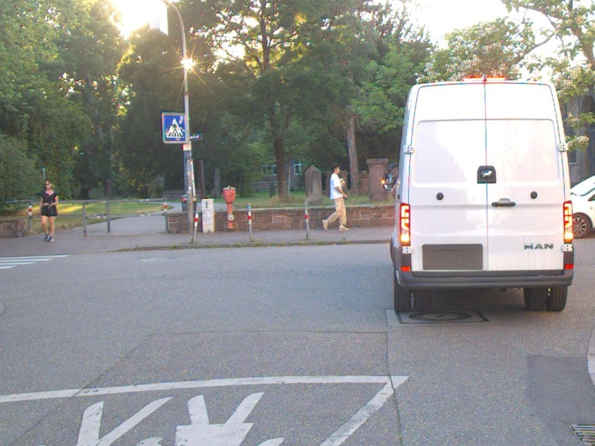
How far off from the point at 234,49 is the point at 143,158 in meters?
19.3

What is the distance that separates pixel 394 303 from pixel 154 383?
14.7 feet

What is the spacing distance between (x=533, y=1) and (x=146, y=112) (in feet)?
154

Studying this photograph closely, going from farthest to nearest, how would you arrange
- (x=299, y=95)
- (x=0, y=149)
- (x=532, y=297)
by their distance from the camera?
(x=299, y=95), (x=0, y=149), (x=532, y=297)

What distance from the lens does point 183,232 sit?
26533mm

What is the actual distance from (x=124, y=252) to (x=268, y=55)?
24.7 metres

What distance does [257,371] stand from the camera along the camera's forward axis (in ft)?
24.2

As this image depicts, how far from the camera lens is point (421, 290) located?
33.4 ft

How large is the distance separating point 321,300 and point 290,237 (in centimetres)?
1247

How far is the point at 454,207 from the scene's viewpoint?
30.3ft

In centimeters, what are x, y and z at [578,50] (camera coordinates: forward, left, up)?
(2278, -753, 441)

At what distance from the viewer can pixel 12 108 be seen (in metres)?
35.5

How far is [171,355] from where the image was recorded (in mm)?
8222

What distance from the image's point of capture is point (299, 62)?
4205 cm

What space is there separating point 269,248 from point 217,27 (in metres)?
27.8

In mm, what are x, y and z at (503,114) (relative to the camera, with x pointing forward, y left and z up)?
(9186, -2203, 1102)

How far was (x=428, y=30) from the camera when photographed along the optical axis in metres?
66.9

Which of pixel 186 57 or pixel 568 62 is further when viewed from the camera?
pixel 186 57

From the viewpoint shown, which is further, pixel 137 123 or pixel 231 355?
pixel 137 123

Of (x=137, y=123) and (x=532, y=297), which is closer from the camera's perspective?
(x=532, y=297)

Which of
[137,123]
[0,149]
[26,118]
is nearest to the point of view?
[0,149]

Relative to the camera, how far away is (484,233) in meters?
9.21

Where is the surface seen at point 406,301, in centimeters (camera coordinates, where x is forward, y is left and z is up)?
(1027, -127, -88)
